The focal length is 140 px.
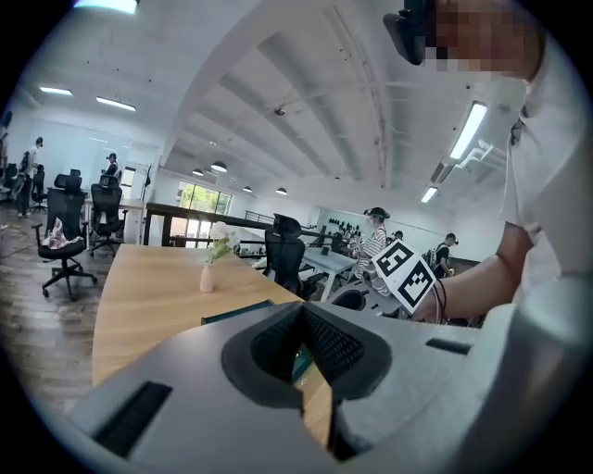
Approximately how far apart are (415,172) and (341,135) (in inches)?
96.01

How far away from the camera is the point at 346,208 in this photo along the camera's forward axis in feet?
17.73

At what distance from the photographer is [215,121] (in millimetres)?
2995

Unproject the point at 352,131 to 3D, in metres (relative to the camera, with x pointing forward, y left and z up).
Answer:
(2.837, -1.335, 2.517)

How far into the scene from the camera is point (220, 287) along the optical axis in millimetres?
572

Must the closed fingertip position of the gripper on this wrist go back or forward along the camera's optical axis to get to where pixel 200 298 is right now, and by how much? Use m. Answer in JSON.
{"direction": "forward", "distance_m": 0.340}

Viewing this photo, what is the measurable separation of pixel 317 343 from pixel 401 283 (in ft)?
0.44

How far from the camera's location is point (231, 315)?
0.35 metres

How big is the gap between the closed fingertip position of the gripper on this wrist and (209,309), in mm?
492

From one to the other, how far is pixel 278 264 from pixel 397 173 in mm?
4712

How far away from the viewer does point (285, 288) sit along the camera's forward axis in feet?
4.04

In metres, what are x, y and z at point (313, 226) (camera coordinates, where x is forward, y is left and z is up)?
(5.951, -0.680, 0.364)

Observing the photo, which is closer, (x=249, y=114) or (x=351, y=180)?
(x=249, y=114)

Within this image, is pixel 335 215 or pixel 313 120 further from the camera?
pixel 335 215

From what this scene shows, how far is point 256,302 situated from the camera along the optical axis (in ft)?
1.82

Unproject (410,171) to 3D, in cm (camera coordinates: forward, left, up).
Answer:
(326.7, -334.2, 187.0)

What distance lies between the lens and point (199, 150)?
15.265ft

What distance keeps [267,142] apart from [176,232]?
5.63 meters

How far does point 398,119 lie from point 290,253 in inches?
123.36

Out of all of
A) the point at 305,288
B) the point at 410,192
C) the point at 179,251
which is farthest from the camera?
the point at 410,192

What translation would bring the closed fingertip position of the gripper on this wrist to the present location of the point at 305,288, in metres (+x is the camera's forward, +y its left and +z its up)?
(1.215, -0.066, -0.476)

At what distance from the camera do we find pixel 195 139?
12.567 ft

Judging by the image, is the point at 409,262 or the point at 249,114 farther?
the point at 249,114

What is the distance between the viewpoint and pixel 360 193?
5.17 metres

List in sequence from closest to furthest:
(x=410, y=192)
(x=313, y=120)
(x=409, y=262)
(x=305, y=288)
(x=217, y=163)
(x=409, y=262) < (x=305, y=288) < (x=313, y=120) < (x=217, y=163) < (x=410, y=192)

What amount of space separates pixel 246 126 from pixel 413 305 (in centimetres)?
503.6

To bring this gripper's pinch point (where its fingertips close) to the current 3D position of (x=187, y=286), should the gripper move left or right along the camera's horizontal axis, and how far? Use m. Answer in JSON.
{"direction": "left", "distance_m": 0.475}
